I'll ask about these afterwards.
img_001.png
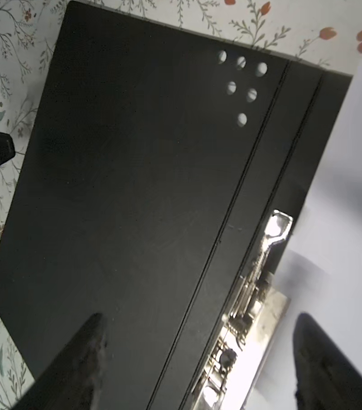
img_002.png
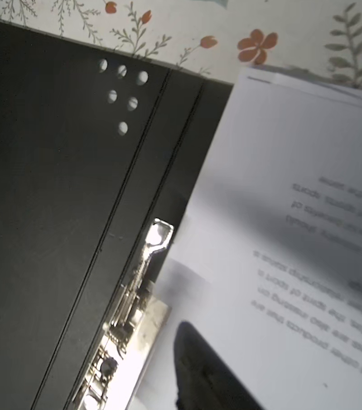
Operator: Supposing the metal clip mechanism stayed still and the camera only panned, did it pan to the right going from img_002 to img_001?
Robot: no
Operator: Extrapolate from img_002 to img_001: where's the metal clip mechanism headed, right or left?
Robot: right
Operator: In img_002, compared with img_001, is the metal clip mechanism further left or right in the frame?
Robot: left
